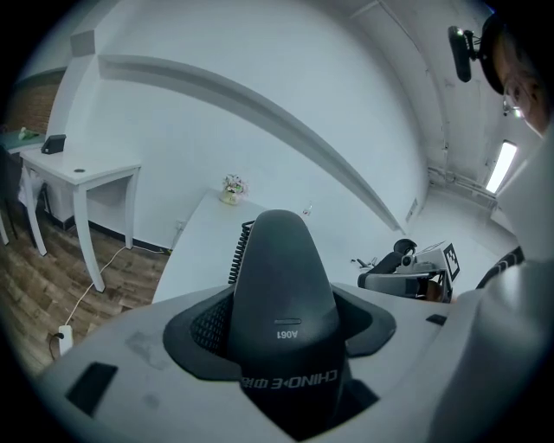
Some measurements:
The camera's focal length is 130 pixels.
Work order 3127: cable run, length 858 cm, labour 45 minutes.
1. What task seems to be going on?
Handling a telephone handset
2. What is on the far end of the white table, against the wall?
It is a small bunch of flowers in a pot or vase.
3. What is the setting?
It is an indoor room with white walls, white tables and a wood-look floor.
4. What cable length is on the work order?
858 cm
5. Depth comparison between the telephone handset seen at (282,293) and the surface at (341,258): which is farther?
surface at (341,258)
